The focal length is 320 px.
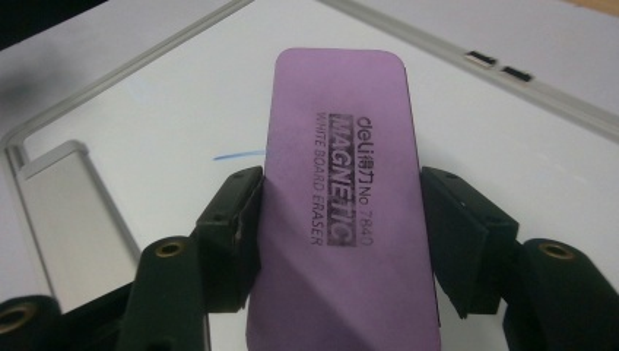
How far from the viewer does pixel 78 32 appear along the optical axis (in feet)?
1.15

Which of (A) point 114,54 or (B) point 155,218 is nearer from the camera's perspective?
(B) point 155,218

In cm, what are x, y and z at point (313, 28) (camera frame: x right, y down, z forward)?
(0.4, -12.5, 27.0)

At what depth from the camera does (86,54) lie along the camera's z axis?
0.32 metres

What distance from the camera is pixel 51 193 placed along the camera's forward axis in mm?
218

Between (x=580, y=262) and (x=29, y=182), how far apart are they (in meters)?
0.30

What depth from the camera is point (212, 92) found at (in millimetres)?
249

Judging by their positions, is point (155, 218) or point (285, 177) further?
point (155, 218)

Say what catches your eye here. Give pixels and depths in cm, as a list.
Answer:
- purple eraser (343, 198): 9.1 cm

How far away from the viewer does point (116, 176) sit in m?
0.22

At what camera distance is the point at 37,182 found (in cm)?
22.5

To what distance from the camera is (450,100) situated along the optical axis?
204 mm

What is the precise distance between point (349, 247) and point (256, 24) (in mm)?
263

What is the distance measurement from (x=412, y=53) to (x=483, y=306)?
203mm

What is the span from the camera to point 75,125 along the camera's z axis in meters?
0.26

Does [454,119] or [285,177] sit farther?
[454,119]

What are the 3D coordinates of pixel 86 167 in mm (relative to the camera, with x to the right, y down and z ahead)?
(-158, -5, 224)

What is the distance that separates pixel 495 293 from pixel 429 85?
0.563ft
